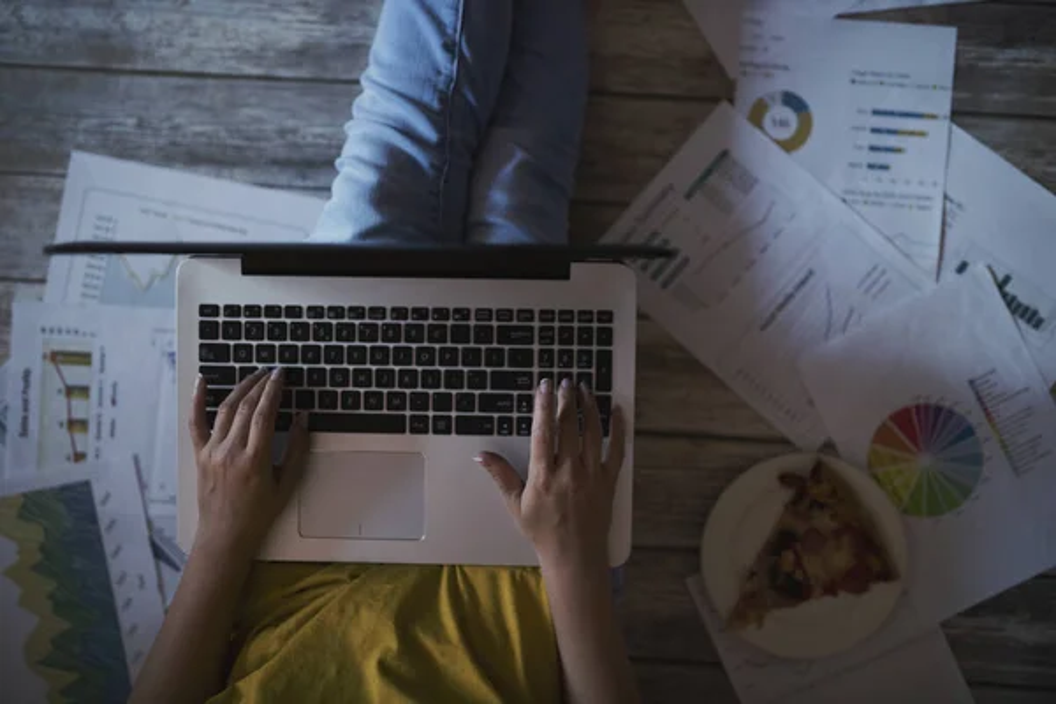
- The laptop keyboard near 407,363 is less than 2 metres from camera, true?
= Yes.
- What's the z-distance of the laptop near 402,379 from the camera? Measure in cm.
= 94.8
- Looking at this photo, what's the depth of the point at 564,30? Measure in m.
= 1.112
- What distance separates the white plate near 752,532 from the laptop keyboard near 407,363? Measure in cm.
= 41.8
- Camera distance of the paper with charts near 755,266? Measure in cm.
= 117.1
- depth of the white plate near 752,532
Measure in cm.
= 116.1
